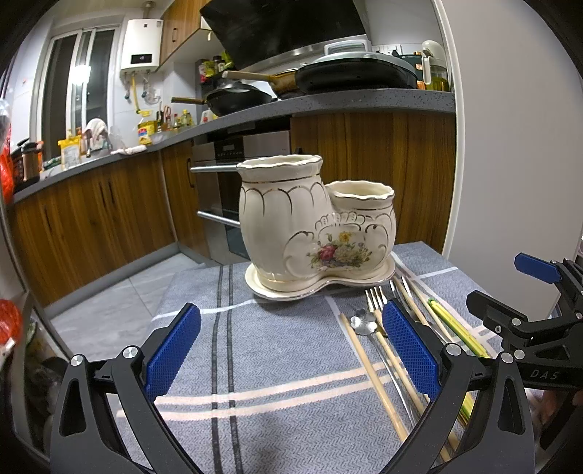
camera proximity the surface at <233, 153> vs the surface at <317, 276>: surface at <317, 276>
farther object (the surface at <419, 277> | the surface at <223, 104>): surface at <223, 104>
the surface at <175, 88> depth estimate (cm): 133.5
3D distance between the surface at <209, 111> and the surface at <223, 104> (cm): 60.8
